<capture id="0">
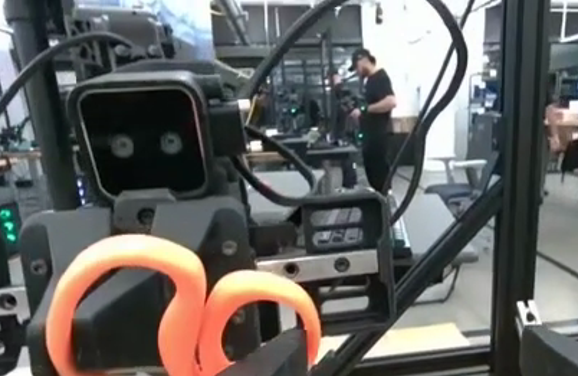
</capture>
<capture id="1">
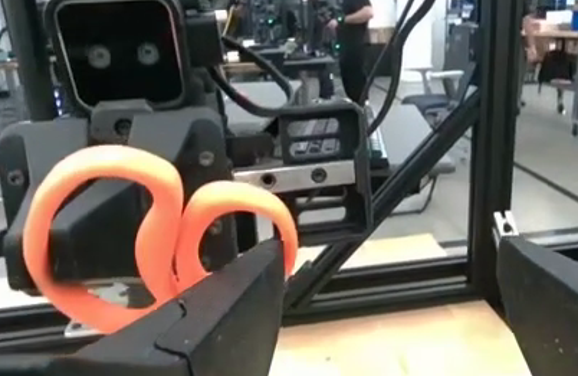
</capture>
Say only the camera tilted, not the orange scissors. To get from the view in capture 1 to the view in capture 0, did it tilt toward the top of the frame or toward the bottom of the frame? toward the top of the frame
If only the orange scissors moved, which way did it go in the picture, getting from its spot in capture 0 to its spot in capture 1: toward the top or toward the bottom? toward the top
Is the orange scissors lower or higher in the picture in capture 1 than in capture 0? higher
